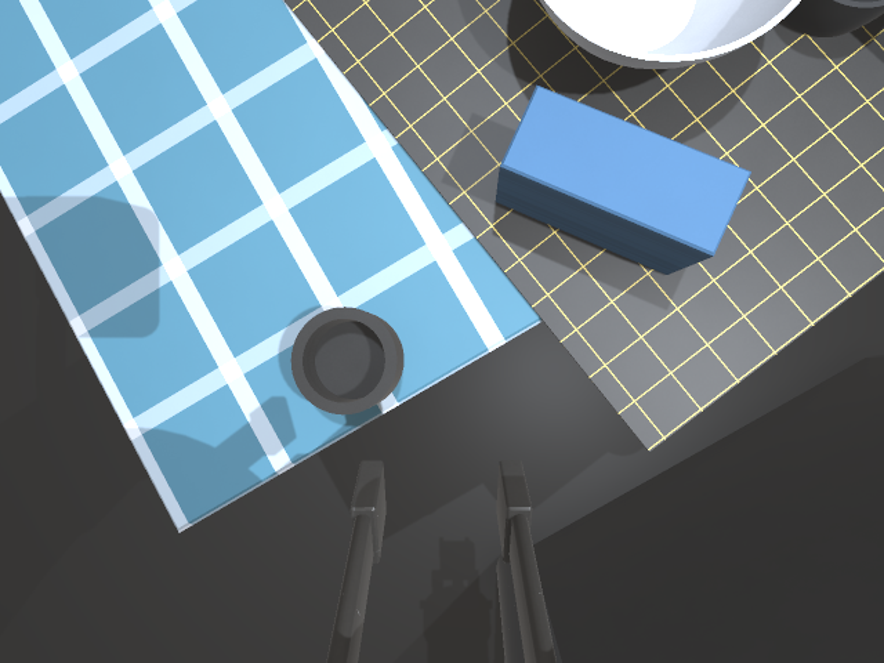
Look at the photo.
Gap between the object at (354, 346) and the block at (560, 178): 6.9 centimetres
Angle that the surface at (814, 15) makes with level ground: 85 degrees
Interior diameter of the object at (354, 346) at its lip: 3.3 centimetres
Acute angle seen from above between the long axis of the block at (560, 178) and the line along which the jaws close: 25 degrees
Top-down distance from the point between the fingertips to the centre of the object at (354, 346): 5.3 centimetres
